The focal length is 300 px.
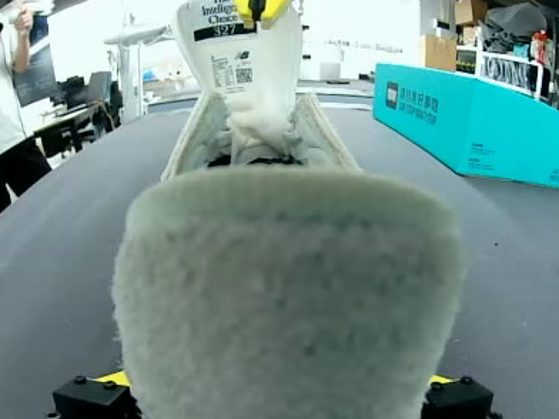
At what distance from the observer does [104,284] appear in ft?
0.589

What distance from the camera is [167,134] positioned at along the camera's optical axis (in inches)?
21.96

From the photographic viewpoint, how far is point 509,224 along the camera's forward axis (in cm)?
25.3

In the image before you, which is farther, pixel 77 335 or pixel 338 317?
pixel 77 335

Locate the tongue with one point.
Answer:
(236,56)

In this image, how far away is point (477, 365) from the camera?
120 mm

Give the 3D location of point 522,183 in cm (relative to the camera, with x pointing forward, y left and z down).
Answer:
(36.9, -39.2, -6.1)

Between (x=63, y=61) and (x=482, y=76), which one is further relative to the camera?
(x=63, y=61)

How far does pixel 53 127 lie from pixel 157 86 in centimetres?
276.0

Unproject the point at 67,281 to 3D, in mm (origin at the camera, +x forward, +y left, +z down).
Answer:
(181, 160, 48)

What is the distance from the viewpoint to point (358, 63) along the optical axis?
360.5 centimetres

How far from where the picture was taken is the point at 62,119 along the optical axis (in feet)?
4.708

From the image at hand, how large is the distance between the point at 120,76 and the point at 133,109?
276mm

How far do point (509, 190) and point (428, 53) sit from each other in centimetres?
249.0

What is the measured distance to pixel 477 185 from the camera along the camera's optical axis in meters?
0.336

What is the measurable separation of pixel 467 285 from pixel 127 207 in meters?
0.311

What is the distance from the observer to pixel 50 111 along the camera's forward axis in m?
3.462

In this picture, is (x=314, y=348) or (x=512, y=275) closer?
(x=314, y=348)

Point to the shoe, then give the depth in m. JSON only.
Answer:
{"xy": [284, 332], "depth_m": 0.043}
